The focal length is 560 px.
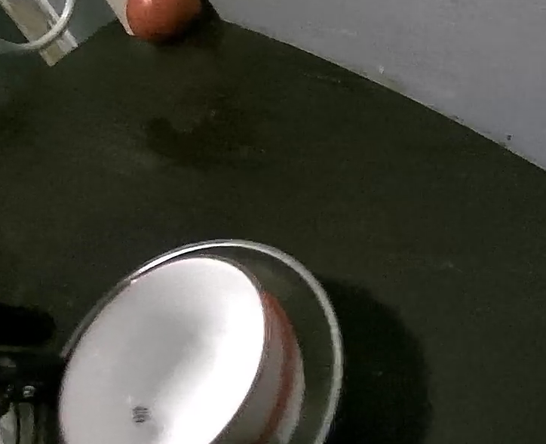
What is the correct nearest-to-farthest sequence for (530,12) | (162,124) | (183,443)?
(183,443)
(530,12)
(162,124)

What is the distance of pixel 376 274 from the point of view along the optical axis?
25.6 cm

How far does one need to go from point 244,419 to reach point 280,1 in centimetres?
33.8

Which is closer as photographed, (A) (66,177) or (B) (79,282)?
(B) (79,282)

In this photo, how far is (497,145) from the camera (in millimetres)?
279

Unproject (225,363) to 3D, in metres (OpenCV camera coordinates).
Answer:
(-0.015, 0.042, 0.165)

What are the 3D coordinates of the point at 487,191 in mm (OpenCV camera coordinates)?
(104, -18, 262)

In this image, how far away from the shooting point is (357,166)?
0.309 meters

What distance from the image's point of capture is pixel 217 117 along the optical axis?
400 mm

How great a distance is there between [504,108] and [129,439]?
0.229 m

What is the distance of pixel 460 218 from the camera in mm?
258

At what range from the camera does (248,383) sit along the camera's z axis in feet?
0.503

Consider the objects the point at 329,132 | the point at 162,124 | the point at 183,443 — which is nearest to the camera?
the point at 183,443

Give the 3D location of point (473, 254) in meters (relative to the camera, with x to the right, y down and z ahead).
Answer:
(0.090, 0.013, 0.242)

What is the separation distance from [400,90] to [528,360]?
20.1 cm

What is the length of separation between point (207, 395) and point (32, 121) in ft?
1.595

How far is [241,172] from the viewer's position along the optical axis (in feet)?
1.135

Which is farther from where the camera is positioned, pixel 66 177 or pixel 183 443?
pixel 66 177

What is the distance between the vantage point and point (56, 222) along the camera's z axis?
0.402m

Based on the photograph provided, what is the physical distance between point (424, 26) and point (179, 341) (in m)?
0.205

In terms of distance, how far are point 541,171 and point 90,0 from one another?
2.644 feet

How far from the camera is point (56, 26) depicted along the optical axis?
781 mm

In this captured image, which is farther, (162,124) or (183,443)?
(162,124)
